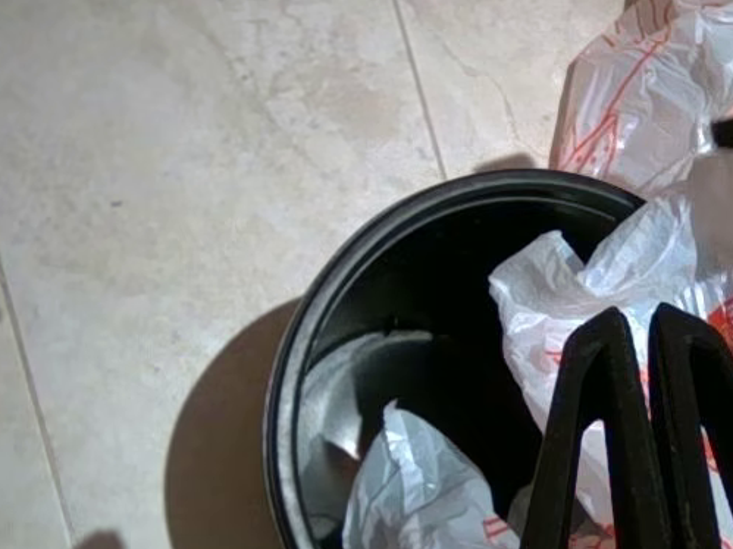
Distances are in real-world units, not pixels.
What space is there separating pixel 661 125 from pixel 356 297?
12.36 inches

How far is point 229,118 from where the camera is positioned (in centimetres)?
72.8

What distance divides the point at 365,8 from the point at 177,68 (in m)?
0.150

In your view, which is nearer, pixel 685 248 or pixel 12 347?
pixel 685 248

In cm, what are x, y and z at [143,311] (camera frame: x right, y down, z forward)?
(-14.5, 2.7, 68.3)

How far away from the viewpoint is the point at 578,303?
16.95 inches

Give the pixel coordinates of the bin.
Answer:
(306, 386)

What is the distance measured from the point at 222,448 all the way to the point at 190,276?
0.392 feet

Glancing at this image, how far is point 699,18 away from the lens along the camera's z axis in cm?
65.6

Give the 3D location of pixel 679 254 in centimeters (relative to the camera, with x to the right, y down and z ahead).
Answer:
(14.5, -1.0, 43.3)

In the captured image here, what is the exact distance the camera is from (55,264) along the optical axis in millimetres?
679

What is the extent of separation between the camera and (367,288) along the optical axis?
0.473m

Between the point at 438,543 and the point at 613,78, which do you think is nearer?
the point at 438,543

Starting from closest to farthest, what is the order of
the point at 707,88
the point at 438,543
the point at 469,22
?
the point at 438,543 < the point at 707,88 < the point at 469,22

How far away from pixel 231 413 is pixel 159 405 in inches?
1.81

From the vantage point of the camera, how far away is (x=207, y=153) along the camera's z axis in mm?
717

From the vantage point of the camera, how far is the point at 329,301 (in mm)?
413

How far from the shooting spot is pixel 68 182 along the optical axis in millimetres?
694
